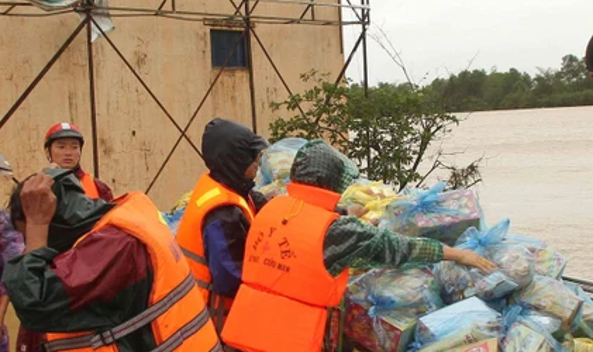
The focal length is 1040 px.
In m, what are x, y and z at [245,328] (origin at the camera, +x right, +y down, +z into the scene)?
(-0.20, 0.62, 4.23)

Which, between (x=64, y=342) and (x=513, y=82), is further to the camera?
(x=513, y=82)

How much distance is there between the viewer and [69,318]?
2888 mm

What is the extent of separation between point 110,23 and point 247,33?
217cm

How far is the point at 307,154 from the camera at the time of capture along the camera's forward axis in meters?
4.24

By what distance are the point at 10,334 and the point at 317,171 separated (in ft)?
17.6

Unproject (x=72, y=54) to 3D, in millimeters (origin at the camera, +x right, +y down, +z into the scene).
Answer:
(-2278, -1239, 10916)

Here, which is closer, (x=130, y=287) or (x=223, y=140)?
(x=130, y=287)

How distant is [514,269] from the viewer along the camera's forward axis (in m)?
4.67

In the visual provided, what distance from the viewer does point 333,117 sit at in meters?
11.9

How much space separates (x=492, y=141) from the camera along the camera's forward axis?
41.3 metres

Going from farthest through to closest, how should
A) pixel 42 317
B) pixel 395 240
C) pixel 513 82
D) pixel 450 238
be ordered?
pixel 513 82
pixel 450 238
pixel 395 240
pixel 42 317

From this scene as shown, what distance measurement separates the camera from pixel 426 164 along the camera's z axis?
44.6ft

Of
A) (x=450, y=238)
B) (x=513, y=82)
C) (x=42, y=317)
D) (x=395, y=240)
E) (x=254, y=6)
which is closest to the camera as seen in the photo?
(x=42, y=317)

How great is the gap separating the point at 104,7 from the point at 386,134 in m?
3.32

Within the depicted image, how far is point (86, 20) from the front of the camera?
10.9 meters

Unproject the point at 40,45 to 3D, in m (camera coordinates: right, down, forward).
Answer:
(-2.55, -1.29, 10.68)

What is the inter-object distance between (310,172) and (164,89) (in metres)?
7.67

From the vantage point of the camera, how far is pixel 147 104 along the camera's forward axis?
11.5 metres

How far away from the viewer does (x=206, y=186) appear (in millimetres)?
4628

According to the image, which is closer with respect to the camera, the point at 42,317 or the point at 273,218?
the point at 42,317

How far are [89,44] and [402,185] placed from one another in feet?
12.2

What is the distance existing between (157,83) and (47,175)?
8620mm
